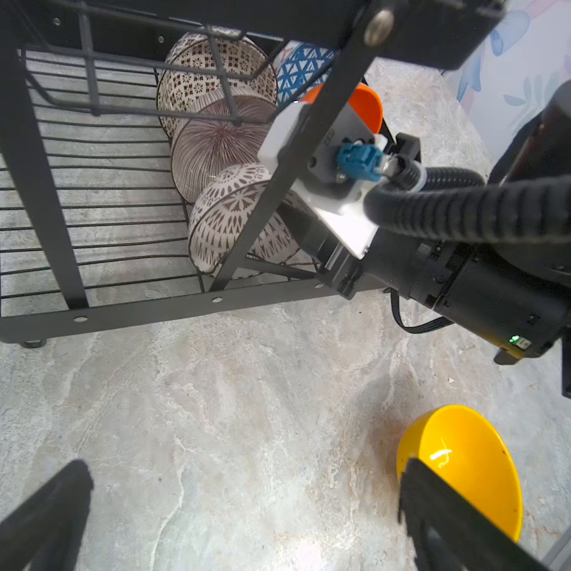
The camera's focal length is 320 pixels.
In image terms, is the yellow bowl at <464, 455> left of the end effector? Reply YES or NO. NO
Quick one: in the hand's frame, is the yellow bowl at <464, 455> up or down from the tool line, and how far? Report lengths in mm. The up/down move of the end effector in its own frame that lines it up with the yellow bowl at <464, 455> is 181 millimeters down.
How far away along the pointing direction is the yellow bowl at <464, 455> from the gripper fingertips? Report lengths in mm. 145 millimeters along the approach axis.
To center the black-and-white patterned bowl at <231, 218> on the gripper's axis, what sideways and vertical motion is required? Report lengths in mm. The sideways and vertical offset from the gripper's axis to the black-and-white patterned bowl at <231, 218> is 8 millimeters left and 27 millimeters up.
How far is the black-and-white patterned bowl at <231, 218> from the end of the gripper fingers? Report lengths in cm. About 17.8 centimeters from the black-and-white patterned bowl at <231, 218>.
